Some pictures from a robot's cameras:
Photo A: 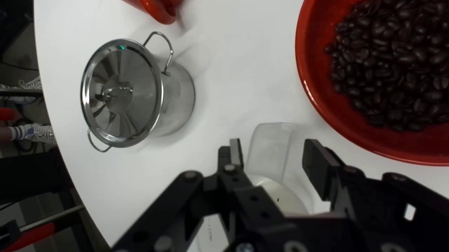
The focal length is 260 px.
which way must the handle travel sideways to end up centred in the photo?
Right.

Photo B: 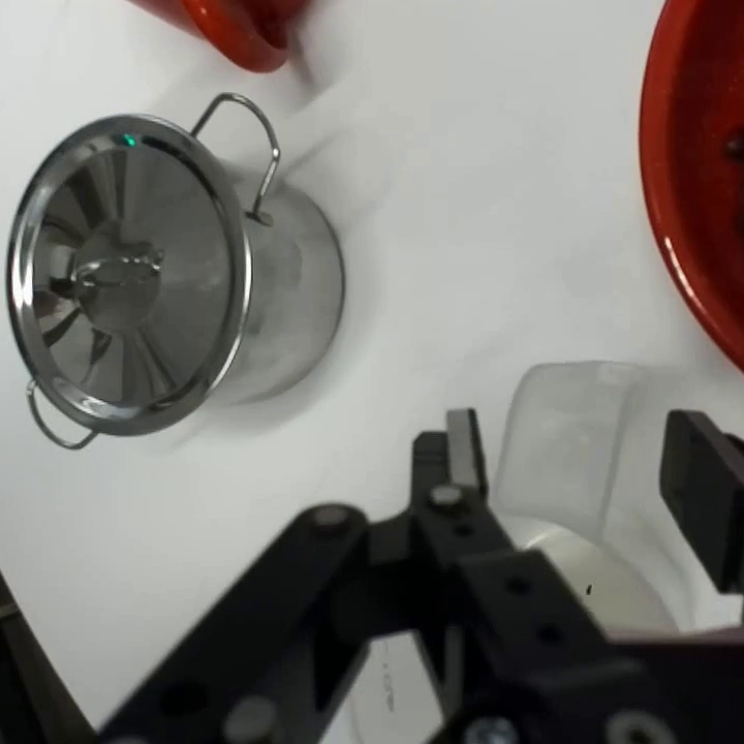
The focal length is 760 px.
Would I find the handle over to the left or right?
Left.

